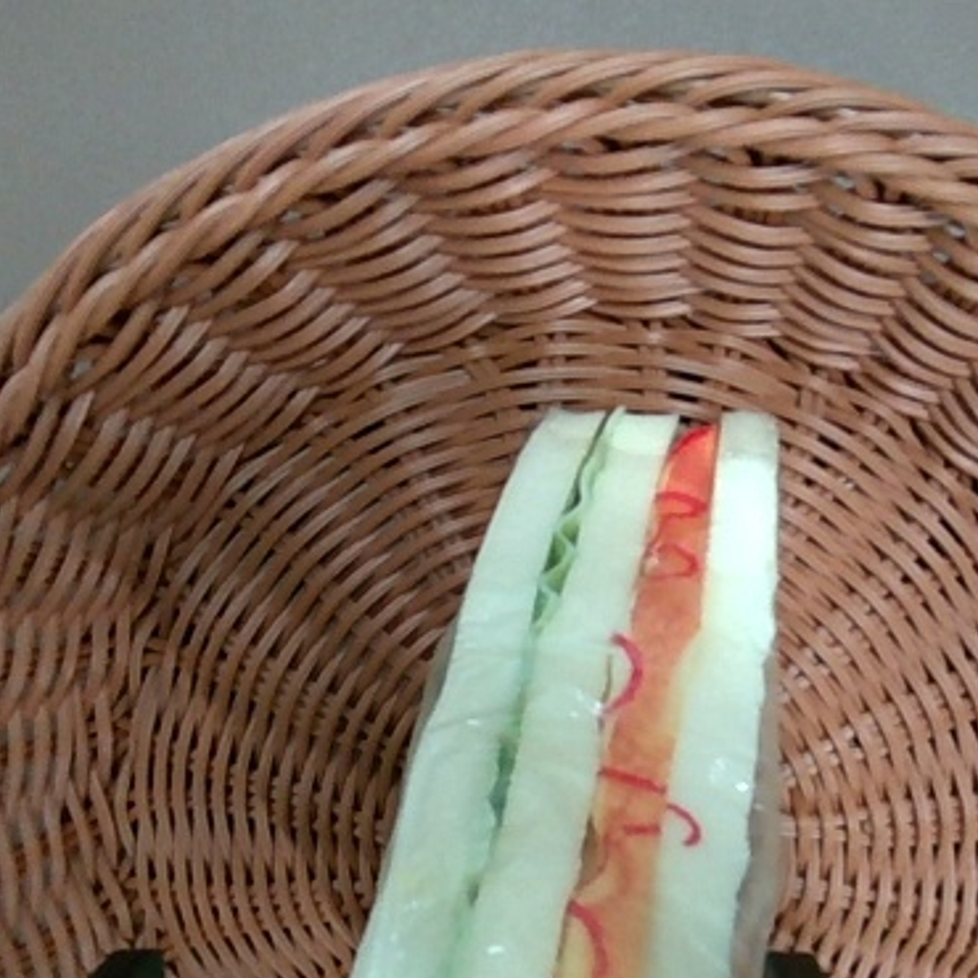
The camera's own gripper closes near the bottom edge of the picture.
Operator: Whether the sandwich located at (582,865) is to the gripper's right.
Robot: yes
